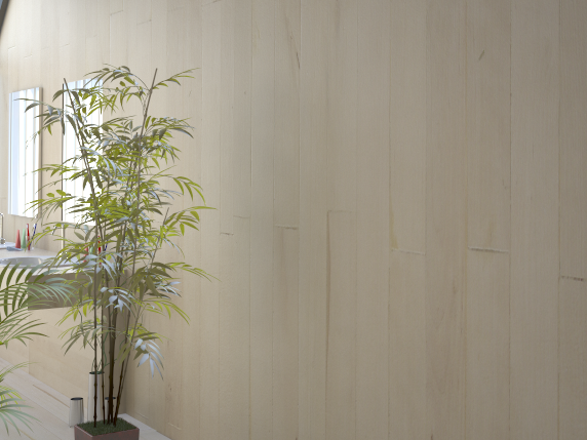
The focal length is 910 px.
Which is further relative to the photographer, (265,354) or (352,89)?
(265,354)

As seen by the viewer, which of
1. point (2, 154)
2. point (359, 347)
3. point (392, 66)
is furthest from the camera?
point (2, 154)

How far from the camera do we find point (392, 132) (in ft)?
10.1

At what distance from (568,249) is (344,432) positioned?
1251 millimetres

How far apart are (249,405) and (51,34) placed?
10.2ft

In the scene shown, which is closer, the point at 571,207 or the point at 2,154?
the point at 571,207

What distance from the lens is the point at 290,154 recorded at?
359 cm

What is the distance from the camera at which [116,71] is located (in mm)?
3471

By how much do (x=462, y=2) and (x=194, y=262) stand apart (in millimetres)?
2011

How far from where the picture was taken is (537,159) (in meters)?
2.55

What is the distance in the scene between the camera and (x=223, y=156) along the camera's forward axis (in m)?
4.04

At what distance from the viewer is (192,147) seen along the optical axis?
14.1 ft

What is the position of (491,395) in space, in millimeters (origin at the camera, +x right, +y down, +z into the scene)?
(591, 522, 2739)

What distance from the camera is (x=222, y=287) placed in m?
4.08

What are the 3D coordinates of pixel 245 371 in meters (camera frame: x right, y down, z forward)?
(-0.20, 0.64, 3.93)

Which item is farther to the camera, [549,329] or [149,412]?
[149,412]

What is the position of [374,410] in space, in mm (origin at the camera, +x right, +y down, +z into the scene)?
(282, 662, 3207)

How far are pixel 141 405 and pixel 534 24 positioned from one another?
3.11m

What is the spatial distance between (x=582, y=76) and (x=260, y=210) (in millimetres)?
1700

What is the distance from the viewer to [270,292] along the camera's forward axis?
375 centimetres

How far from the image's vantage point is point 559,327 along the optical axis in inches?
98.9

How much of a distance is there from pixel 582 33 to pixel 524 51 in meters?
0.20

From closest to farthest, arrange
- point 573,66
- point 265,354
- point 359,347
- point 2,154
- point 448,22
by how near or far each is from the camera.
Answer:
1. point 573,66
2. point 448,22
3. point 359,347
4. point 265,354
5. point 2,154
